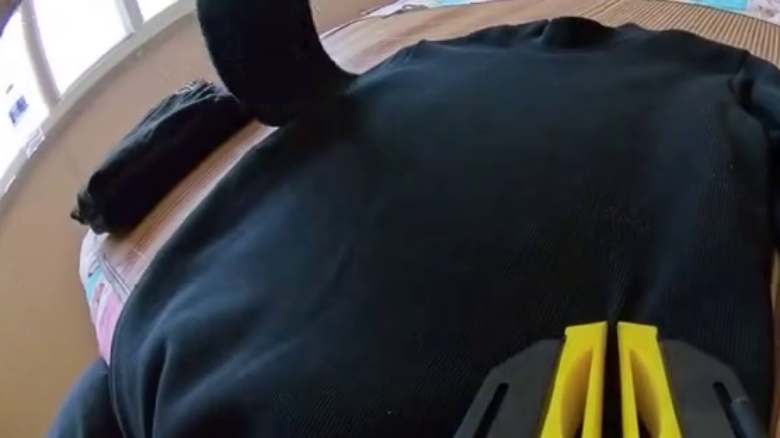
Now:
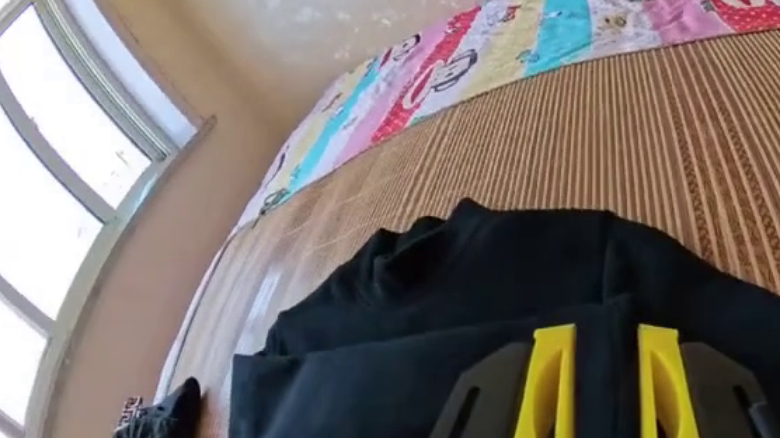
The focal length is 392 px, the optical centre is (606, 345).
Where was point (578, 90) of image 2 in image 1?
[732, 26]
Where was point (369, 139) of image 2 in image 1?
out of view
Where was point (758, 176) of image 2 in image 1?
out of view
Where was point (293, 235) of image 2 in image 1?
[436, 24]
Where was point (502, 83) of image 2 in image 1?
out of view
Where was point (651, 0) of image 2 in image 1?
out of view
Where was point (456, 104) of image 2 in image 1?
out of view
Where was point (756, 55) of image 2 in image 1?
out of view
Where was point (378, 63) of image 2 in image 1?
out of view
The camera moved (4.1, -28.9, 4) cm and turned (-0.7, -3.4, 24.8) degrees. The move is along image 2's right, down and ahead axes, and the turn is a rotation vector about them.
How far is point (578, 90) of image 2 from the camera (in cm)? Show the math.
Match in image 1: (732, 26)
Lens distortion: too large to triangulate
Estimated depth ≈ 55.7 cm
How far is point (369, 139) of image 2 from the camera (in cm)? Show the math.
Match in image 1: out of view, so can't triangulate
Estimated depth ≈ 76.2 cm
